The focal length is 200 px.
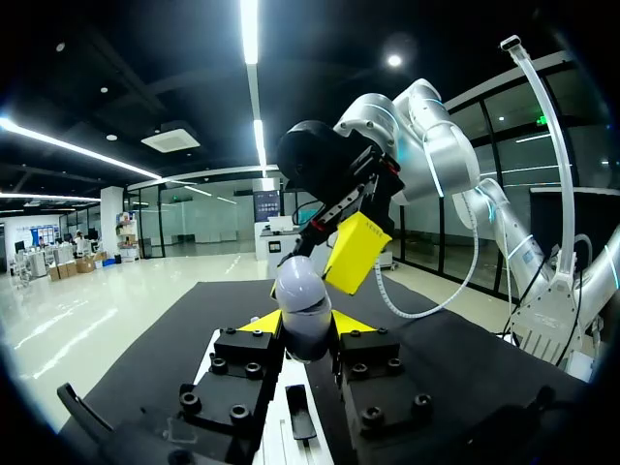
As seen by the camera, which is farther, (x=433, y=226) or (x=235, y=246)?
(x=235, y=246)

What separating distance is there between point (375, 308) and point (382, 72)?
2739 millimetres

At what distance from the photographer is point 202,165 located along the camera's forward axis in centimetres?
435.3

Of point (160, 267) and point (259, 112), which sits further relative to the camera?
point (160, 267)

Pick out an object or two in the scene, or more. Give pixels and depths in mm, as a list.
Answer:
- rounded lavender earbud case (302, 303): 91 mm

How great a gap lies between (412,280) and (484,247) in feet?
3.517

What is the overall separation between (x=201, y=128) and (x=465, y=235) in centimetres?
438.4

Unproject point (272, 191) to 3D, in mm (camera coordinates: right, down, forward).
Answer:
(-801, -886, 3949)

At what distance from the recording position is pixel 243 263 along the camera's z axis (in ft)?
12.432

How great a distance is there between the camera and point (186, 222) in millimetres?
4485

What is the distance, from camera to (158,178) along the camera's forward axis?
13.322 feet

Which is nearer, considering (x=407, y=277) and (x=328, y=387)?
(x=328, y=387)

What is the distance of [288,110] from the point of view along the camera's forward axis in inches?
109.31

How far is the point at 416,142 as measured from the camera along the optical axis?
27.0 cm

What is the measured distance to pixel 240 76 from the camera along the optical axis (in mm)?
1837

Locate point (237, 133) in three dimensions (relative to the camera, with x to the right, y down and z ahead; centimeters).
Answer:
(-140.3, -191.7, 329.0)

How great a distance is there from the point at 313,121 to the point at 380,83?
9.463ft

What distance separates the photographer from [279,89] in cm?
221.2
